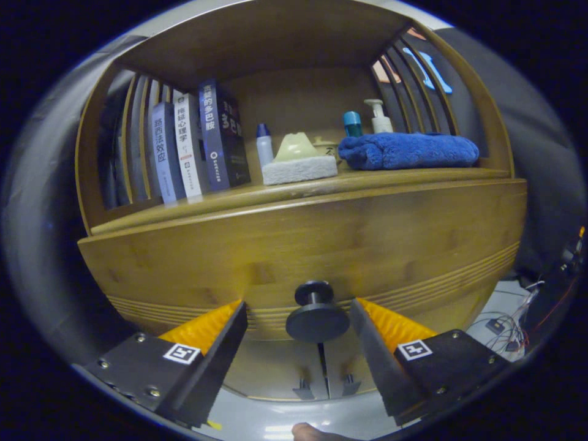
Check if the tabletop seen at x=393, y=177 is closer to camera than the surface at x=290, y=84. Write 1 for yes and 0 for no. 1
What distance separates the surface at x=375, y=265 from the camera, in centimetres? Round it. 13 cm
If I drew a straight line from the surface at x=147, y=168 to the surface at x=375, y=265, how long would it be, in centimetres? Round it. 40 cm
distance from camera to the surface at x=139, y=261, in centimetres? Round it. 14 cm
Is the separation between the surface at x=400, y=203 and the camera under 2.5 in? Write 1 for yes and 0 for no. 0
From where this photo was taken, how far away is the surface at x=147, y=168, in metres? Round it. 0.29 m
